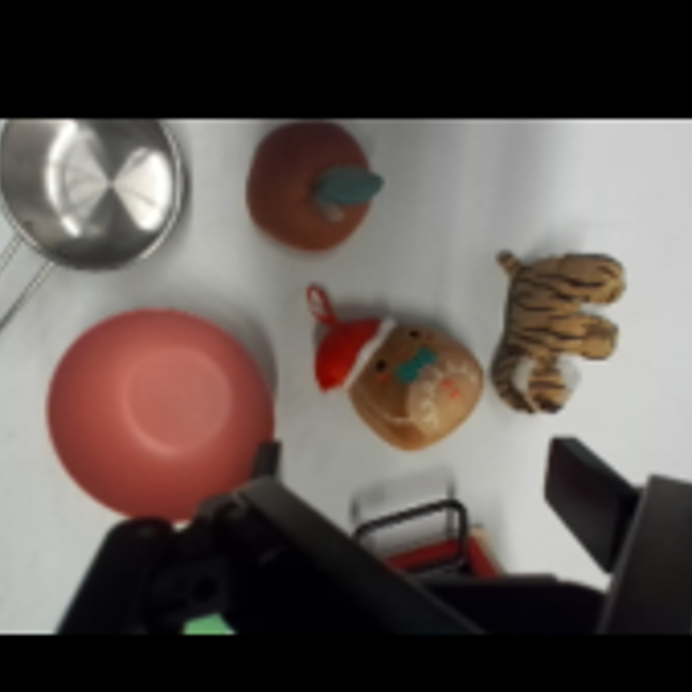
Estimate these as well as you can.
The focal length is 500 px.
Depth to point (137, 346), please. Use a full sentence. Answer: The range from the camera to point (137, 346) is 40.5 cm.
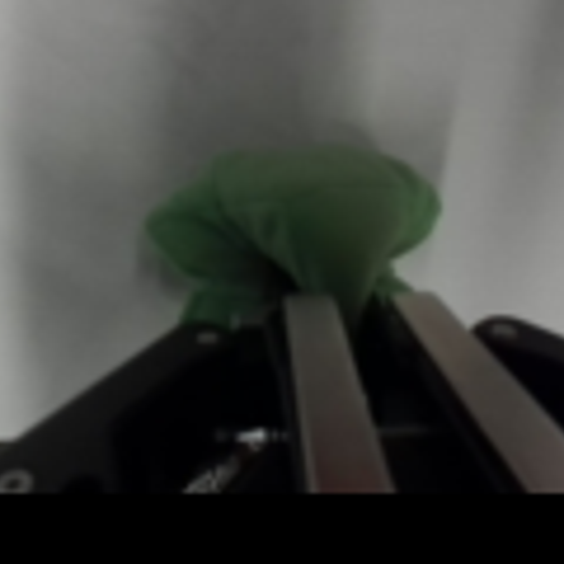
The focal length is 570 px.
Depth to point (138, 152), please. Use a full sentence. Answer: The range from the camera to point (138, 152) is 18.7 cm.
